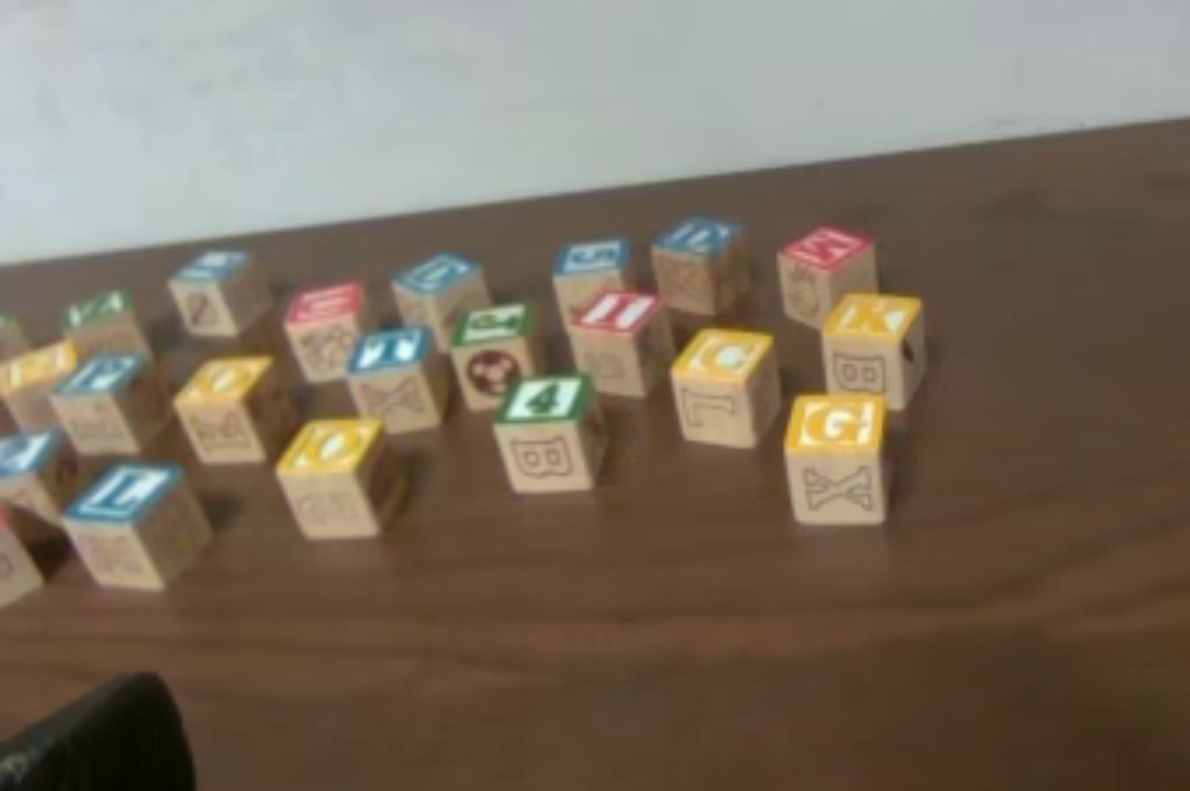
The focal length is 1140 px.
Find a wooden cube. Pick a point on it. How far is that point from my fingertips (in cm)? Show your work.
Where the fingertips would meet: at (735, 761), depth: about 9.5 cm
Wooden cube: at (138, 526), depth: about 37.2 cm
Forward = object depth - fingertip depth = 37.2 - 9.5 = 27.7 cm
Right of the fingertips: about -19.7 cm
Down from the fingertips: about 2.5 cm
Total distance = sqrt(forward^2 + right^2 + down^2) = sqrt(27.7^2 + (-19.7)^2 + 2.5^2) = 34.1 cm
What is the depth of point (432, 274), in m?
0.49
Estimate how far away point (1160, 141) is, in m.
0.58
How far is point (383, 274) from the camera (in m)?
0.57
